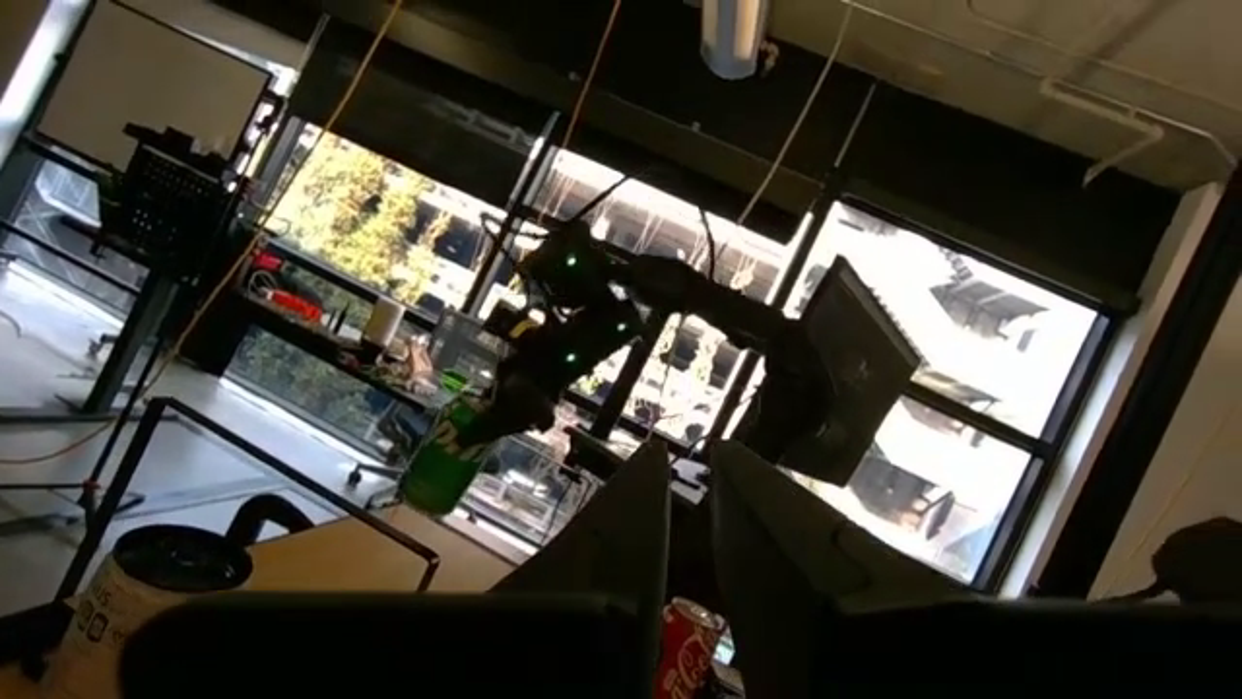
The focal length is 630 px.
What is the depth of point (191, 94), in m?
3.076
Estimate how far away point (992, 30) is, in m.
2.424
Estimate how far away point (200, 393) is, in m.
3.376
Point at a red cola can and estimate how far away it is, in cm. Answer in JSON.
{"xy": [691, 624], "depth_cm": 60.7}
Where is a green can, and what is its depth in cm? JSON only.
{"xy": [447, 465], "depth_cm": 61.2}
